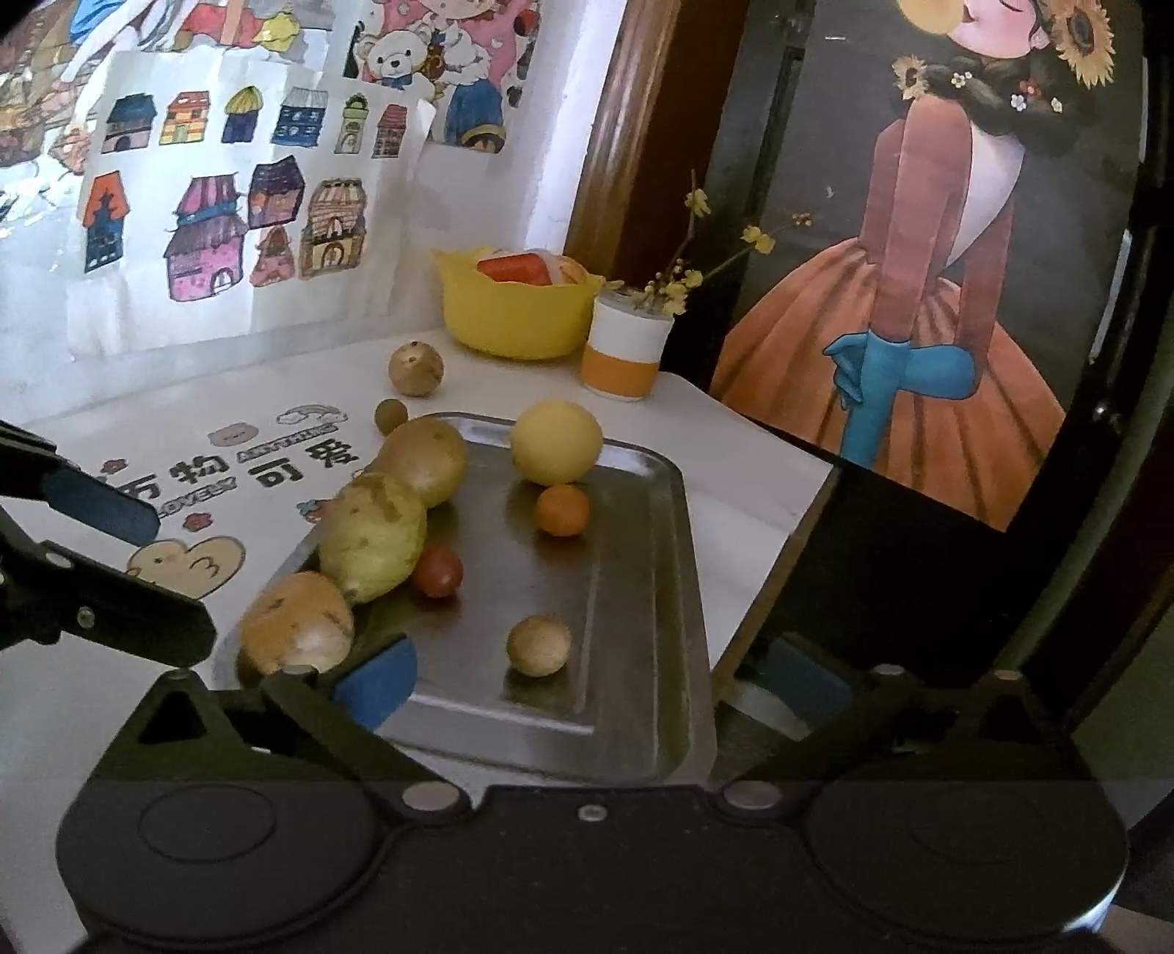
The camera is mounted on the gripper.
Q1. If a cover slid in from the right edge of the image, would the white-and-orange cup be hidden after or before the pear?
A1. Before.

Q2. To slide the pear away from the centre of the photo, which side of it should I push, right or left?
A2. Right.

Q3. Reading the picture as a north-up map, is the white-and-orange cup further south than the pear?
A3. No.

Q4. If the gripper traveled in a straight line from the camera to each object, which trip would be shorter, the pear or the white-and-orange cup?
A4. The pear.

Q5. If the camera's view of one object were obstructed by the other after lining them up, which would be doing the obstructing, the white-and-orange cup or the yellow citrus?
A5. The yellow citrus.

